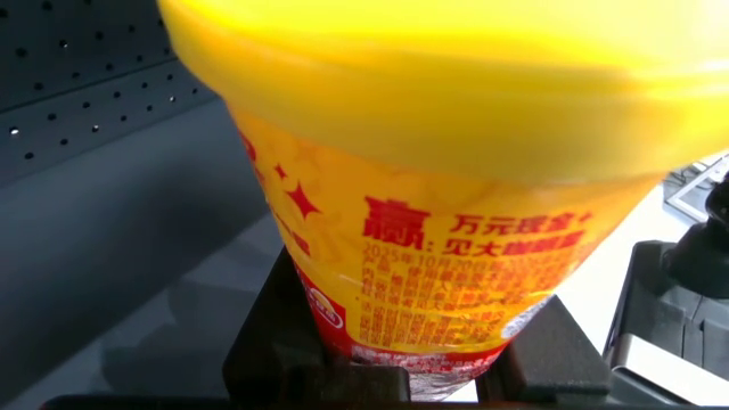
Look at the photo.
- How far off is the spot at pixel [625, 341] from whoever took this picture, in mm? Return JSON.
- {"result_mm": 399}
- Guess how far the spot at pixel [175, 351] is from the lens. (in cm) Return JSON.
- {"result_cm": 22.8}
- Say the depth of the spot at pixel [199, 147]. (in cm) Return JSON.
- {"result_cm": 34.5}
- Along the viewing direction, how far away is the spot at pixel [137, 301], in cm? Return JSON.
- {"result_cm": 24.1}
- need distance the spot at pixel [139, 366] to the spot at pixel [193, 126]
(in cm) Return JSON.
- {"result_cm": 22.6}
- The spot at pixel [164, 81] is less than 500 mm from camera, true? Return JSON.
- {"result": true}
